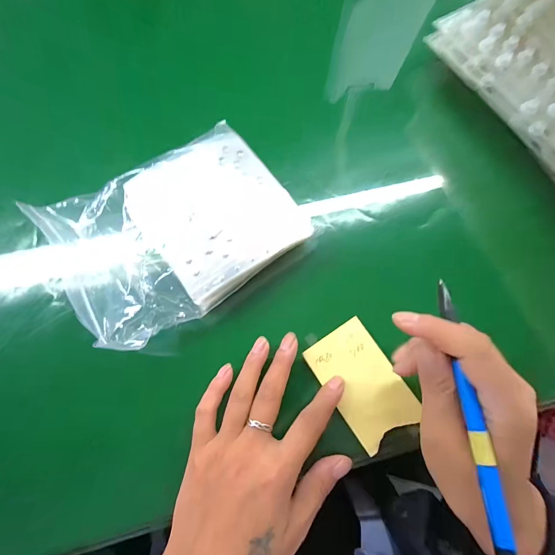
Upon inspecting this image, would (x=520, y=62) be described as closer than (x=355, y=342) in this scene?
No

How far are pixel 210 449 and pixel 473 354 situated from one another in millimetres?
169

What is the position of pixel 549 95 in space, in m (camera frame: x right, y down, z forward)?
(0.249, -0.167, 0.282)

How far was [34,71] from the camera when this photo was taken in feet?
3.315

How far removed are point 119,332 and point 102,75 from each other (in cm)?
128.8

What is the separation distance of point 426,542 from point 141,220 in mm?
318

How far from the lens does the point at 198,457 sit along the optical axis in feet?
0.668

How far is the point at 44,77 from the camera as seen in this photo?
39.75 inches

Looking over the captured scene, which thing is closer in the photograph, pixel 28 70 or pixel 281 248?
pixel 281 248

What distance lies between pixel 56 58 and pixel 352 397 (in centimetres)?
135.5

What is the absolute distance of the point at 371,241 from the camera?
29.9 centimetres

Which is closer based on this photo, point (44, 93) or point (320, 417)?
point (320, 417)

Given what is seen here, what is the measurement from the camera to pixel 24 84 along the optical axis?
0.962 m

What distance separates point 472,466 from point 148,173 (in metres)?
0.291

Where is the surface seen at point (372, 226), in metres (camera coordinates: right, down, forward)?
(0.091, -0.049, 0.293)

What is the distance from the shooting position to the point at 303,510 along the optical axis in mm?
197

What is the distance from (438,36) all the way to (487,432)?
1.195 feet

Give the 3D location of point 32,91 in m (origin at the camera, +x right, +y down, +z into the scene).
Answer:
(-0.768, -0.584, 0.966)

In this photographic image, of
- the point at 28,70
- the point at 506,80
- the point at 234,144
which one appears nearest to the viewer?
the point at 234,144

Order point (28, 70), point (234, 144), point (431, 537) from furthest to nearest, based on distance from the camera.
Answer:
point (28, 70)
point (234, 144)
point (431, 537)

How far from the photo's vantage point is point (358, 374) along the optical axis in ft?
0.800

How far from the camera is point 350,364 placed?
246mm

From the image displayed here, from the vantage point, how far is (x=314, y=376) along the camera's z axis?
241 mm
